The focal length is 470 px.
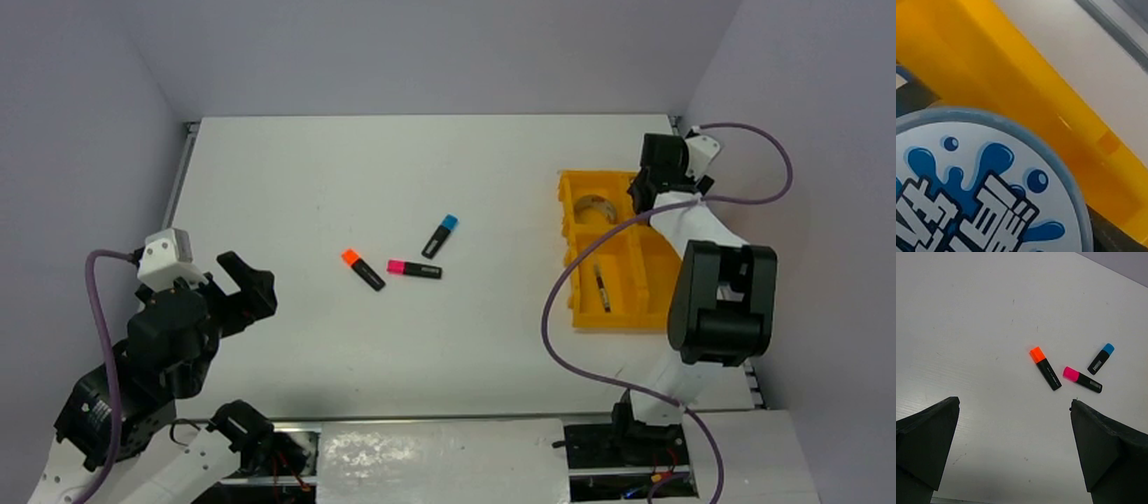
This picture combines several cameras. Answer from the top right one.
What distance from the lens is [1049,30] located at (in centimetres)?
25.8

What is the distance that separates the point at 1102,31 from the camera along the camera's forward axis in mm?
262

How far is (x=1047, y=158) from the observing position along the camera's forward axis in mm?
102

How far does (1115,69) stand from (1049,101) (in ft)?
0.32

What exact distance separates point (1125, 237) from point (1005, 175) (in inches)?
1.27

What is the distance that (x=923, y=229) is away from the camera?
0.319ft

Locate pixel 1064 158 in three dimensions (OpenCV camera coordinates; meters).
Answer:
(0.017, 0.014, 0.195)

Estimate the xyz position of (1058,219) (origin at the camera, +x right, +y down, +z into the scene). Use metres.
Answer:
(0.008, 0.020, 0.101)

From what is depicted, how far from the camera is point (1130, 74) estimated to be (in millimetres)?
260

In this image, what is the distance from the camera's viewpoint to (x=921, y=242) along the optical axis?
0.317 feet

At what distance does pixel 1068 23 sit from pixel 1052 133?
3.60 inches

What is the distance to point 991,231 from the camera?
99 mm

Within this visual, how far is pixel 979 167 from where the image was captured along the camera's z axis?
10.0 centimetres

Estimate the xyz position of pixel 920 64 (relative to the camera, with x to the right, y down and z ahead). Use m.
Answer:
(-0.053, -0.032, 0.242)

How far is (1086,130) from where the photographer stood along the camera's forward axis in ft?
0.56
